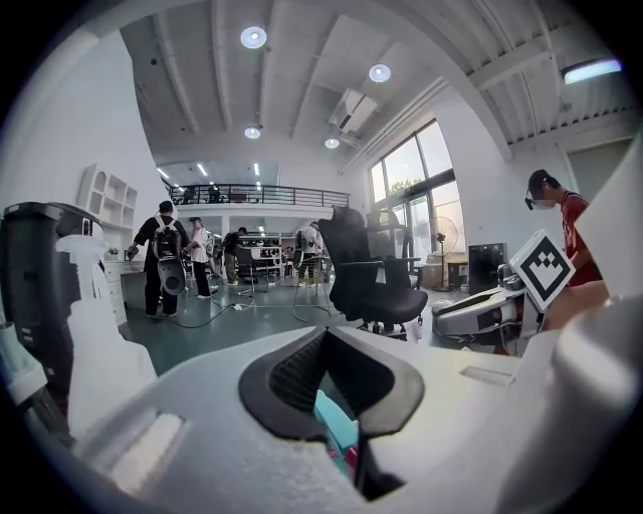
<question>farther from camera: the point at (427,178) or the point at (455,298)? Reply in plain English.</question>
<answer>Between the point at (427,178) and the point at (455,298), the object deeper in the scene is the point at (427,178).</answer>
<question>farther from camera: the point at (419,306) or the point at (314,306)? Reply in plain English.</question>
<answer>Between the point at (419,306) and the point at (314,306), the object deeper in the scene is the point at (314,306).</answer>
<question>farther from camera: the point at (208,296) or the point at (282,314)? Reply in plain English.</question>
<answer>Between the point at (208,296) and the point at (282,314), the object deeper in the scene is the point at (208,296).</answer>
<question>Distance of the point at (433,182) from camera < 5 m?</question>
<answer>Yes.</answer>
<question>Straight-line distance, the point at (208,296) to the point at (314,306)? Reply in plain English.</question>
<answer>distance from the point at (208,296) to the point at (314,306) is roughly 2.07 m</answer>
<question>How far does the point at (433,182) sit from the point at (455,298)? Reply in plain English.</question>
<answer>The estimated distance from the point at (433,182) to the point at (455,298) is 3.02 m.</answer>
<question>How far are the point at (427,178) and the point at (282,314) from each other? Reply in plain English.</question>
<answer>In the real scene, the point at (427,178) and the point at (282,314) are separated by 4.70 m, point to point.</answer>
